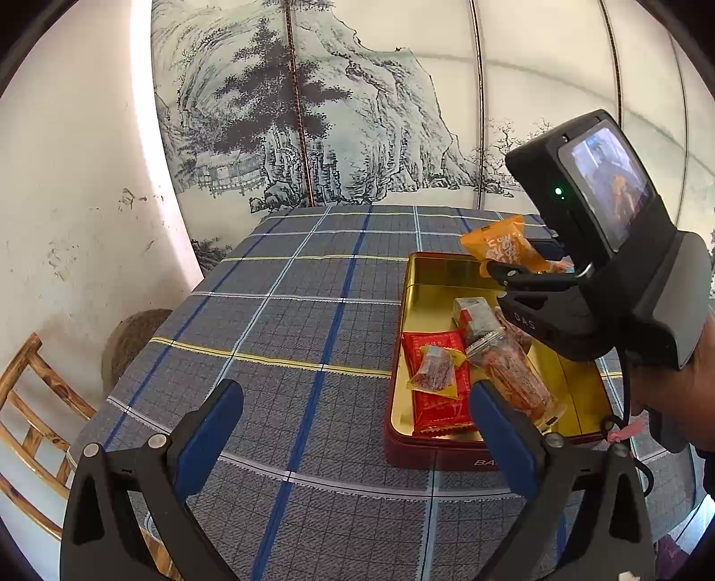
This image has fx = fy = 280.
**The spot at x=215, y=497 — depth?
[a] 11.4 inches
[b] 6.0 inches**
[b] 6.0 inches

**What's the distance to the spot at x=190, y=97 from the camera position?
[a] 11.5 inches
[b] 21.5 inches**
[b] 21.5 inches

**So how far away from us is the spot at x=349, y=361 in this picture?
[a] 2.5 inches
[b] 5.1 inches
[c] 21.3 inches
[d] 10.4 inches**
[d] 10.4 inches

